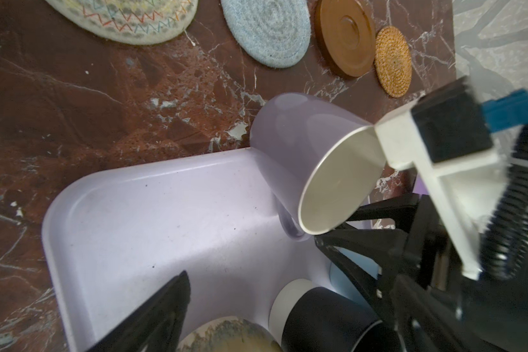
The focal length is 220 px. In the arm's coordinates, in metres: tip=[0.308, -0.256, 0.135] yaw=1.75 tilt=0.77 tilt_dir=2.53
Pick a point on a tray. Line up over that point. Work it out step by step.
Tray: pixel (138, 223)
Going straight down, the gripper lands at: (211, 230)
Offset right in the picture ≈ -0.054 m
Offset up in the picture ≈ 0.013 m
Picture right, in the arm's axes = (cos(yaw), sin(yaw)) = (cos(1.75), sin(1.75)) = (-0.178, 0.984)
Picture up, in the arm's axes = (-sin(yaw), cos(yaw)) = (-0.984, -0.178)
Move = offset right * picture right + offset up * picture up = -0.054 * (-0.178, 0.984) + 0.013 * (-0.984, -0.178) = (-0.003, -0.055) m
New position = tip + move = (0.308, -0.256) + (-0.003, -0.055) = (0.305, -0.311) m
Length of the move = sqrt((-0.003)^2 + (-0.055)^2) = 0.055 m
Lined up to begin with (within 0.02 m)? 0.055 >= 0.02, so no
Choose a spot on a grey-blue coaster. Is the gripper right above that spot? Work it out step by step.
Grey-blue coaster: pixel (264, 7)
Going straight down, the gripper lands at: (211, 230)
Offset right in the picture ≈ 0.048 m
Offset up in the picture ≈ 0.207 m
Picture right, in the arm's axes = (cos(yaw), sin(yaw)) = (cos(1.75), sin(1.75)) = (-0.178, 0.984)
Picture up, in the arm's axes = (-sin(yaw), cos(yaw)) = (-0.984, -0.178)
Move = offset right * picture right + offset up * picture up = 0.048 * (-0.178, 0.984) + 0.207 * (-0.984, -0.178) = (-0.212, 0.010) m
New position = tip + move = (0.308, -0.256) + (-0.212, 0.010) = (0.096, -0.246) m
Length of the move = sqrt((-0.212)^2 + 0.010^2) = 0.212 m
Lined up (within 0.02 m)? 0.212 >= 0.02, so no
